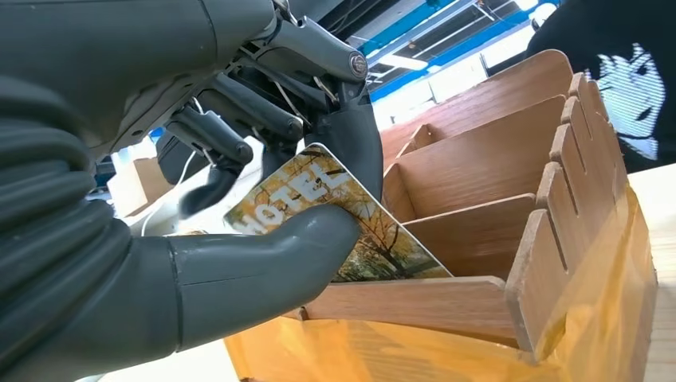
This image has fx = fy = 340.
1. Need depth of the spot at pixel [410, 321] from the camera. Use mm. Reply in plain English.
108 mm, roughly.
